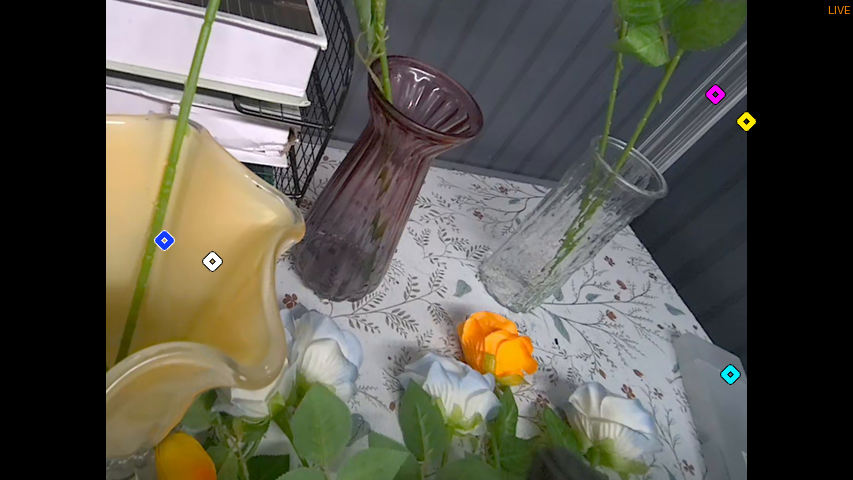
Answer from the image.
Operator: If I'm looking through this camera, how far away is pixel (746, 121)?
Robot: 806 mm
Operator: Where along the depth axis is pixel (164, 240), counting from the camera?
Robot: 229 mm
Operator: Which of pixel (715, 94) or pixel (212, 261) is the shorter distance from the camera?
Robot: pixel (212, 261)
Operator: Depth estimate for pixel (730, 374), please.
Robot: 686 mm
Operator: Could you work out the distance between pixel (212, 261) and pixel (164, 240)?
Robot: 35 mm
